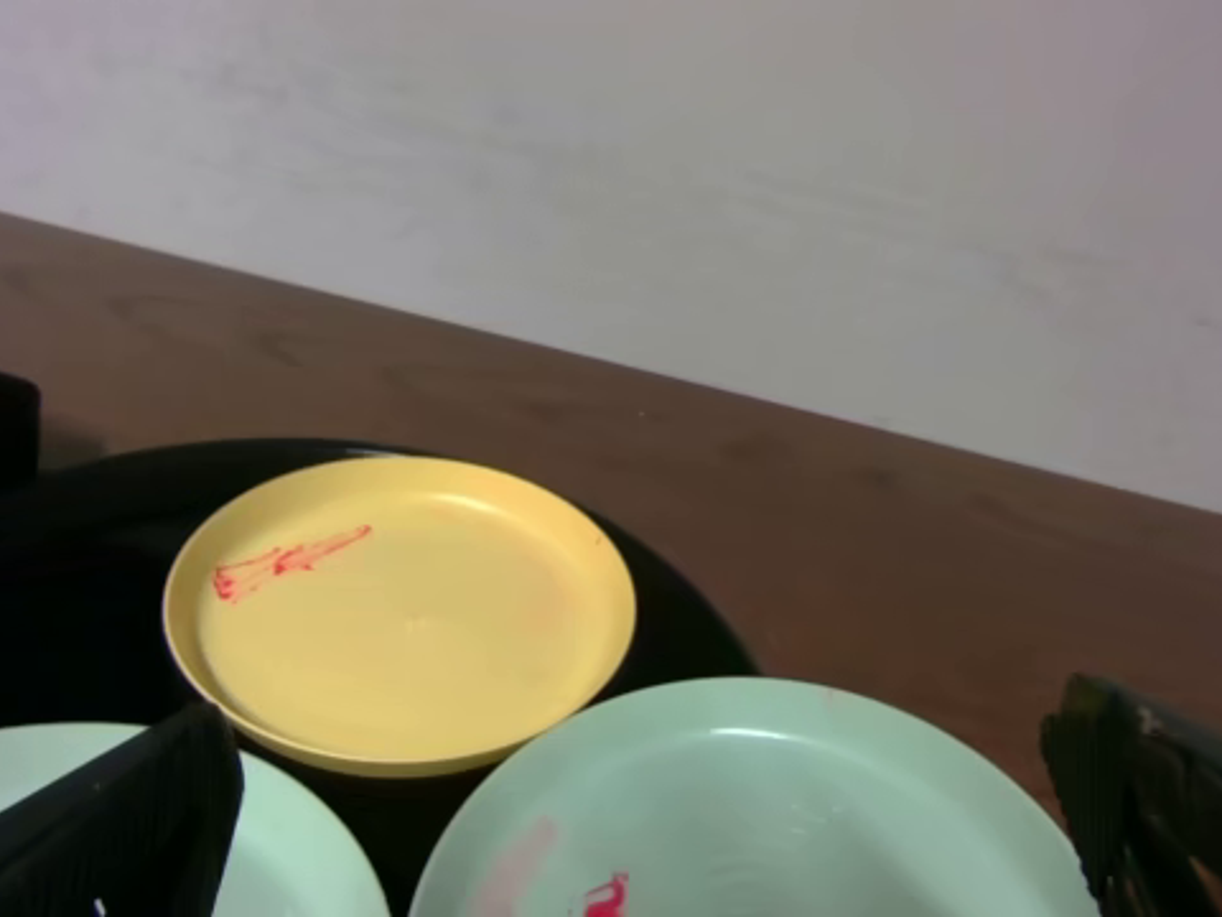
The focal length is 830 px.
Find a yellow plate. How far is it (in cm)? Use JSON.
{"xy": [400, 594], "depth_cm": 35.4}
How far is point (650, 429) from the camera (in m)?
0.54
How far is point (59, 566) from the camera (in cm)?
33.5
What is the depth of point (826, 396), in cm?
60.3
